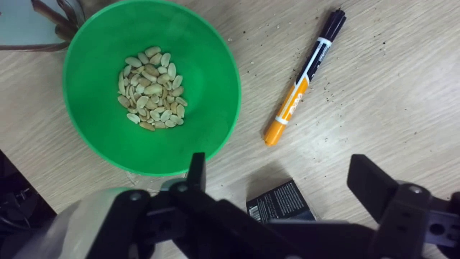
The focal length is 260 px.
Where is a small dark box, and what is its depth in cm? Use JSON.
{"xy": [281, 203], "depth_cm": 30.5}
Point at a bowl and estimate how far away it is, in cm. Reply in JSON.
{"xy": [136, 24], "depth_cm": 24.6}
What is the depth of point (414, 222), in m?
0.088
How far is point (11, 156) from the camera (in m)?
0.318
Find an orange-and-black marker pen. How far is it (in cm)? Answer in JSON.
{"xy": [337, 18], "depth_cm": 27.2}
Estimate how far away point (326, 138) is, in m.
0.324
